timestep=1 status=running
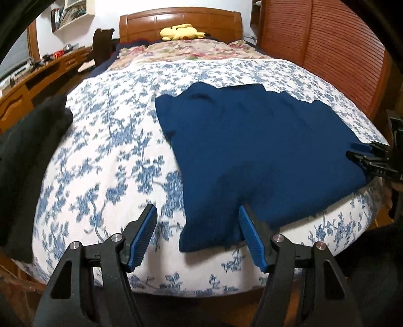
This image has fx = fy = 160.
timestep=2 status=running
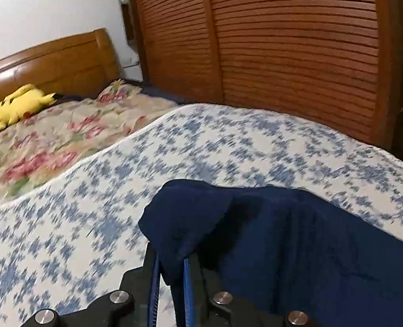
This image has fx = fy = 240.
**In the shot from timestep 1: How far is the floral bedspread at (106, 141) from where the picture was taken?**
Roughly 23.4 centimetres.

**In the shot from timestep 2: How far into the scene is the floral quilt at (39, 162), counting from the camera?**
Roughly 71.2 centimetres.

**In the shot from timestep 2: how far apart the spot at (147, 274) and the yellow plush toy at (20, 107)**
Roughly 151.8 centimetres.

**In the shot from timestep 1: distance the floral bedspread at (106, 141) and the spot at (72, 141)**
Roughly 9.7 centimetres.

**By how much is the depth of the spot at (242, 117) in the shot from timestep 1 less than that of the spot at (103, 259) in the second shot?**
9.7 centimetres.

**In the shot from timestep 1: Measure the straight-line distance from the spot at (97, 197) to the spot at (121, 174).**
Roughly 4.2 centimetres.

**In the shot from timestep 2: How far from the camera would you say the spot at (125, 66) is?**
Roughly 174.4 centimetres.

